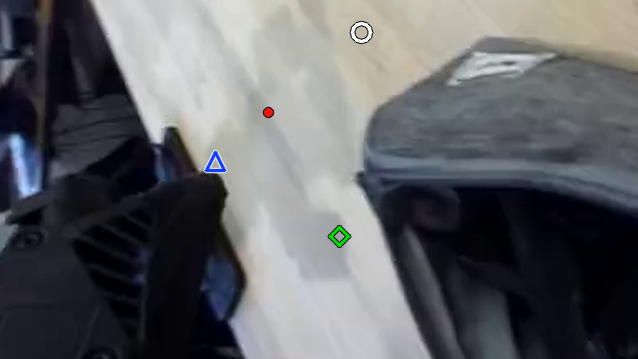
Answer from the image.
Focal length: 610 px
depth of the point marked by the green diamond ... 0.41 m
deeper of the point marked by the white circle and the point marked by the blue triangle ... the point marked by the blue triangle
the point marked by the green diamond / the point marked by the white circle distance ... 0.14 m
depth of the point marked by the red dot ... 0.47 m
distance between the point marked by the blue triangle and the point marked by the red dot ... 0.12 m
